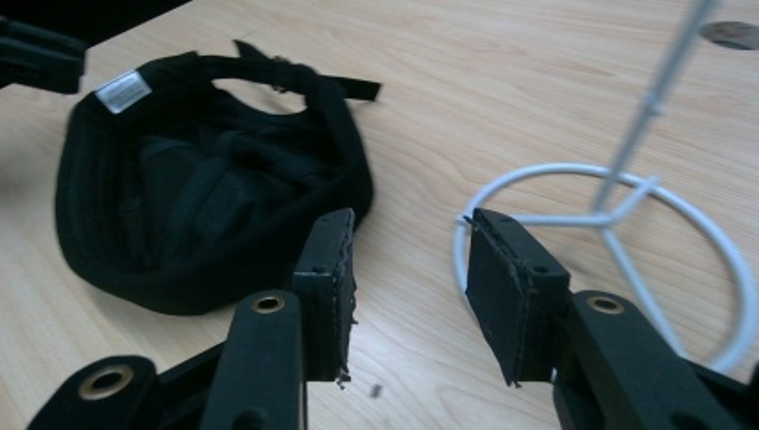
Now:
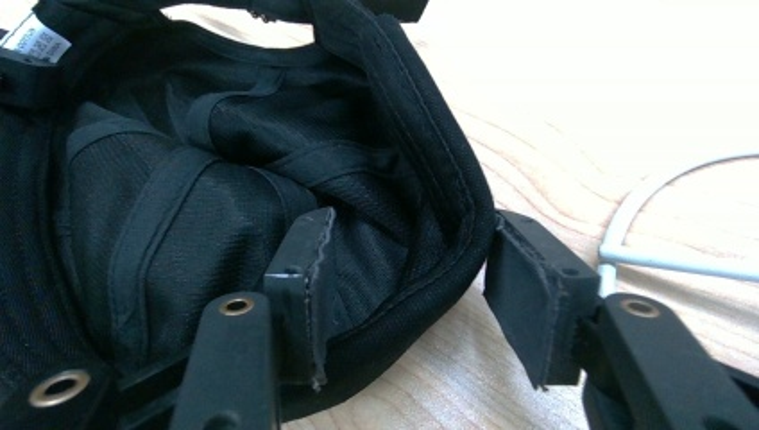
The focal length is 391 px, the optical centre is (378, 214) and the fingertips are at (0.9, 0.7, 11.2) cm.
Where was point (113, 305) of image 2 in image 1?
[166, 242]
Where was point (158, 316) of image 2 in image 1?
[193, 247]
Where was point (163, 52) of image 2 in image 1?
[203, 108]
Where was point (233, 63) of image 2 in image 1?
[247, 119]
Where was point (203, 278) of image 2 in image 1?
[224, 227]
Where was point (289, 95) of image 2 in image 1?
[280, 133]
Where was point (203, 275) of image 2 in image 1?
[224, 225]
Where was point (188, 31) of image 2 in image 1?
[224, 97]
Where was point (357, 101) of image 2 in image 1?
[320, 138]
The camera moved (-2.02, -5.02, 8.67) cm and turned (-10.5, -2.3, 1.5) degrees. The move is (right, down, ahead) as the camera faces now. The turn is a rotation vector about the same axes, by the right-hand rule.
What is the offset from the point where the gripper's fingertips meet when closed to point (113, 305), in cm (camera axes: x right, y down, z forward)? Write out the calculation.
In image 1: (166, 242)
Lens distortion: small
With the camera's turn undone = (166, 242) rotated by (10.5, 2.3, -1.5) degrees = (185, 176)
Shift in y = 176 - 305 = -129 px
Pixels from centre = 176 - 214 = -38 px
Depth = (focal length * move down - pixels from centre * move ahead) / shift = (391 * (-5.02) - (-38) * 8.67) / (-129) = (-1962.82 - (-329.46)) / (-129) = -1633.36 / (-129) = 12.7 cm
Right of the camera = (x - centre x) * depth / focal length = (113 - 378) * 12.7 / 391 = -8.6 cm
Down from the camera = (y - centre y) * depth / focal length = (305 - 214) * 12.7 / 391 = 3.0 cm
From the fingertips = (right, down, depth) - fingertips = (-8.6, 3.0, 12.7) - (0.9, 0.7, 11.2) = (-9.5, 2.3, 1.5) cm
Is that point where the fingertips would close? no
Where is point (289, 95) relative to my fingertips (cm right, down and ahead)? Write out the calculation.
In image 1: (280, 133)
Lens distortion: small
With the camera's turn undone = (280, 133) rotated by (10.5, 2.3, -1.5) degrees = (288, 58)
Shift in y = 58 - 95 = -37 px
Pixels from centre = 58 - 214 = -156 px
Depth = (focal length * move down - pixels from centre * move ahead) / shift = (391 * (-5.02) - (-156) * 8.67) / (-37) = (-1962.82 - (-1352.52)) / (-37) = -610.3 / (-37) = 16.5 cm
Right of the camera = (x - centre x) * depth / focal length = (289 - 378) * 16.5 / 391 = -3.8 cm
Down from the camera = (y - centre y) * depth / focal length = (95 - 214) * 16.5 / 391 = -5.0 cm
From the fingertips = (right, down, depth) - fingertips = (-3.8, -5.0, 16.5) - (0.9, 0.7, 11.2) = (-4.7, -5.7, 5.3) cm
Is that point where the fingertips would close? no
